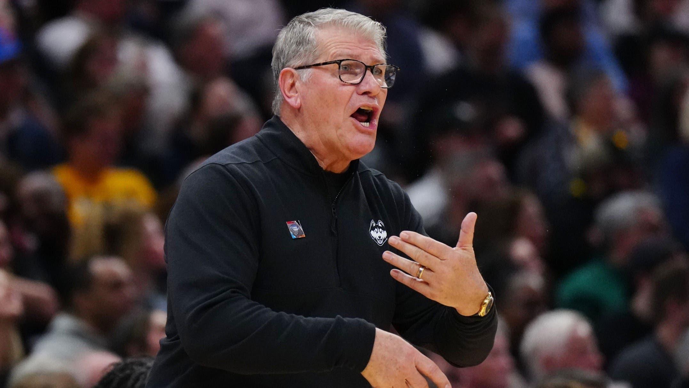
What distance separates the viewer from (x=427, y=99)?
12.7 m

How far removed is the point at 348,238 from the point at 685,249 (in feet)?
28.3

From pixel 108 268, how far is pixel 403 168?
3.56 m

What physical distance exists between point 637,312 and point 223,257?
7.66 metres

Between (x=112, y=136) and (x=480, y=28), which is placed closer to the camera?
(x=112, y=136)

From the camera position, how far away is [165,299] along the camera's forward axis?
11703mm

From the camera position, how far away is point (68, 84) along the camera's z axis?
1352 cm

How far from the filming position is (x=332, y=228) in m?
5.37

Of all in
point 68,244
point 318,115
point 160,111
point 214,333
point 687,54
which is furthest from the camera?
point 687,54

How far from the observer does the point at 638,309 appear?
12242 millimetres

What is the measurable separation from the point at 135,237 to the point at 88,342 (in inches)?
57.8

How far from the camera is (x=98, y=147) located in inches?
493

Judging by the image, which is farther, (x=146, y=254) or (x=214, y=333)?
(x=146, y=254)

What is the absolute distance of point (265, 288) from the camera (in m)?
5.11

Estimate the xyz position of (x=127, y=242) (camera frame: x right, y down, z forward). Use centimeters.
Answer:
(-120, 27, 1148)

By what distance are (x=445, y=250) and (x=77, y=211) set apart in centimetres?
717

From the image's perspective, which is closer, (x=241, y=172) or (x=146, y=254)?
(x=241, y=172)

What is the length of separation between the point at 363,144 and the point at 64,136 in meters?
7.44

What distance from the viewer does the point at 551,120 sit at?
15.2m

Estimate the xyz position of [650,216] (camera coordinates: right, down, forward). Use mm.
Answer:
(2000, 150, 13578)

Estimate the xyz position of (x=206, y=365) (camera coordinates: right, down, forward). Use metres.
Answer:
(-0.32, 0.40, 4.82)

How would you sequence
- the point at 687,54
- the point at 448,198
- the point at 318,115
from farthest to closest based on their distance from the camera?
1. the point at 687,54
2. the point at 448,198
3. the point at 318,115

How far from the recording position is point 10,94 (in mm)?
12633
